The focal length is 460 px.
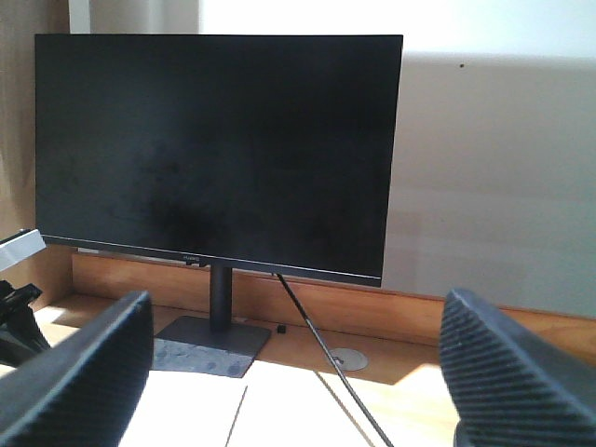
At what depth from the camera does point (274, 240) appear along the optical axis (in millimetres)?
625

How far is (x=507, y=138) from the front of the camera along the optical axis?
46.84 inches

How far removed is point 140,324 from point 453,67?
1.23 m

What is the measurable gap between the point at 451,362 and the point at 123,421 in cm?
7.8

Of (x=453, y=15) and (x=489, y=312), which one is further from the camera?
(x=453, y=15)

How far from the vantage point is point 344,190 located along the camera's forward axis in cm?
59.1

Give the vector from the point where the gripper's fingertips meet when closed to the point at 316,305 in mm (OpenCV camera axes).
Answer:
(32, 141, 689)

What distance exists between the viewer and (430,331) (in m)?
0.77

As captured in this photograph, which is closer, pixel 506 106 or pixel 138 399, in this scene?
pixel 138 399

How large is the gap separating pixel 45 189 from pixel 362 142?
0.48m

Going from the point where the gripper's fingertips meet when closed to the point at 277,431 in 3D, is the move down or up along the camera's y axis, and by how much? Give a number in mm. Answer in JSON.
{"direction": "down", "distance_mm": 228}

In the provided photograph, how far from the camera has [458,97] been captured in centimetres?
119.9

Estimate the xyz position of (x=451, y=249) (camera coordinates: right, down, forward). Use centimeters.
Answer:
(41.8, 11.1, 126.5)

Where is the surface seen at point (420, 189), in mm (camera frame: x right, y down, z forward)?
(333, -52, 1259)

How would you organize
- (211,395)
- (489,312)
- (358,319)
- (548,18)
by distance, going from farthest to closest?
(548,18)
(358,319)
(211,395)
(489,312)

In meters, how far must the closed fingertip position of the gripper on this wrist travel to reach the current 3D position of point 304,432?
0.48

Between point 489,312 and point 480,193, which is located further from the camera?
point 480,193

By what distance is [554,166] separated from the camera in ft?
3.86

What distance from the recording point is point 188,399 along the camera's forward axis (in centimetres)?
57.5

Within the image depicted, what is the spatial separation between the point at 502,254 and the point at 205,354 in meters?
0.88

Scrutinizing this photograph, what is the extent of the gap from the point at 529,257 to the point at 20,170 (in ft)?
3.84

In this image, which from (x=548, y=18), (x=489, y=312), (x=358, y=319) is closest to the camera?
(x=489, y=312)

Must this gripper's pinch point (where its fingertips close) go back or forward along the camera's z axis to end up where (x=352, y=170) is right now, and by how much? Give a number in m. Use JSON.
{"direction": "forward", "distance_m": 0.464}

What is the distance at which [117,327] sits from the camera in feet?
0.32

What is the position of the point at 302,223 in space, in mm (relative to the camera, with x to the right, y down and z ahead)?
(6, 21, 611)

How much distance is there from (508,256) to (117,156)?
1019 millimetres

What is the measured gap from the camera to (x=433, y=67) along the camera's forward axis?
119.9cm
